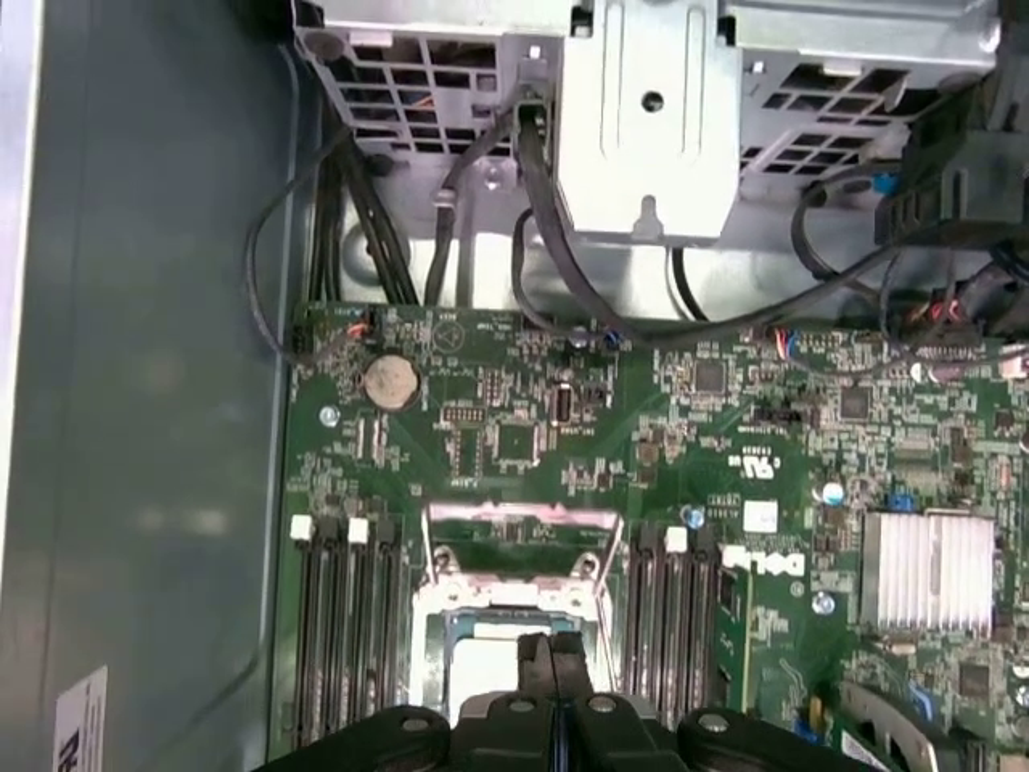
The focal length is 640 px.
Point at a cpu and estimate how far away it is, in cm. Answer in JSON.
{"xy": [481, 652], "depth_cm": 23.6}
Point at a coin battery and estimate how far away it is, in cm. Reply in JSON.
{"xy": [389, 378], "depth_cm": 24.1}
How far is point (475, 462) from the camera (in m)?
0.246
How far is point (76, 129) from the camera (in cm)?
12.3
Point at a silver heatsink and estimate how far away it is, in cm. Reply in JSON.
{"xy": [928, 573], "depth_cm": 23.5}
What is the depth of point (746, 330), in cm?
25.0
